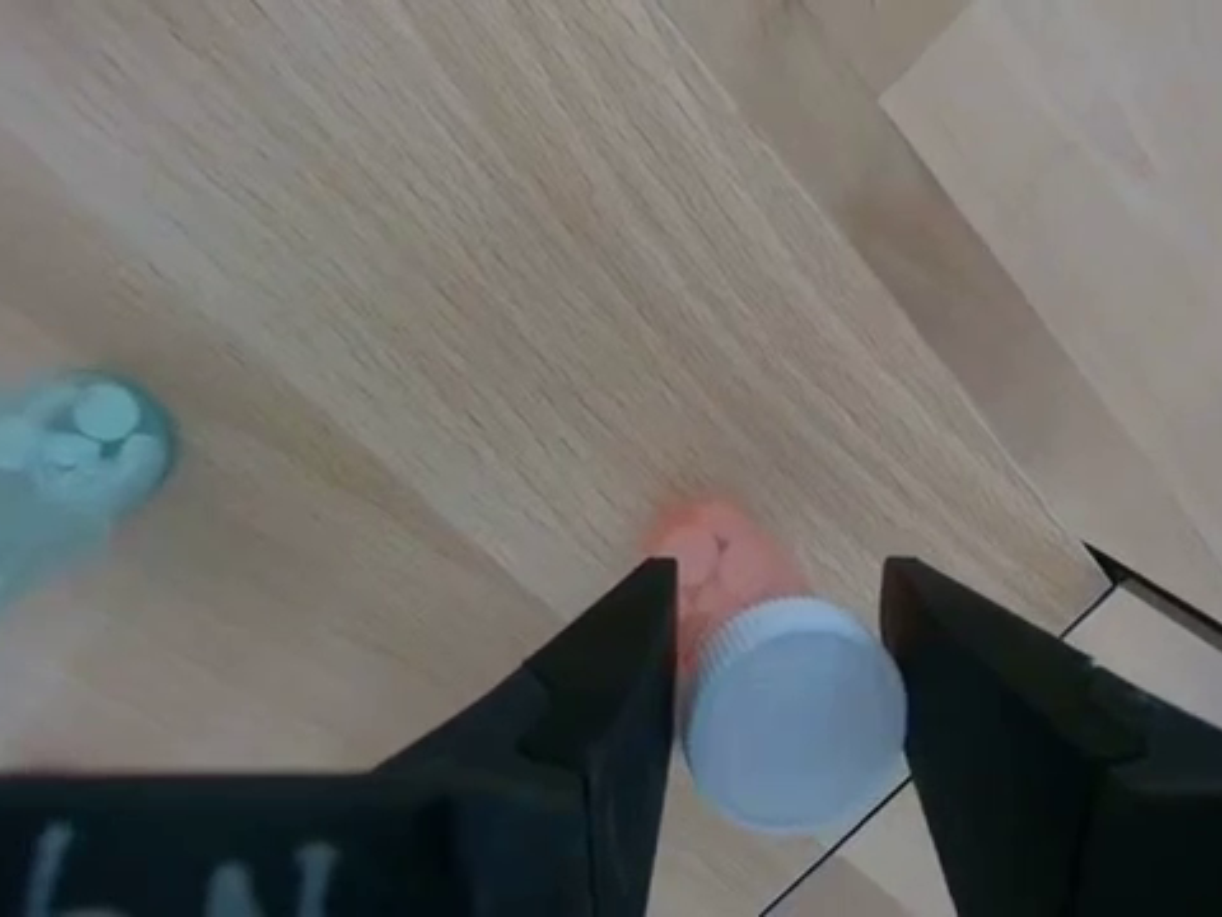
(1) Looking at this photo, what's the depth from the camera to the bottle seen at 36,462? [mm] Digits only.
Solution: 116
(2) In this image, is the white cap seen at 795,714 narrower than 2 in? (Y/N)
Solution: Y
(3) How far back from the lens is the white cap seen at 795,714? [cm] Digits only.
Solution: 9.3
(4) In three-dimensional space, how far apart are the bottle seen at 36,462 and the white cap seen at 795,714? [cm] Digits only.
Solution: 11.2
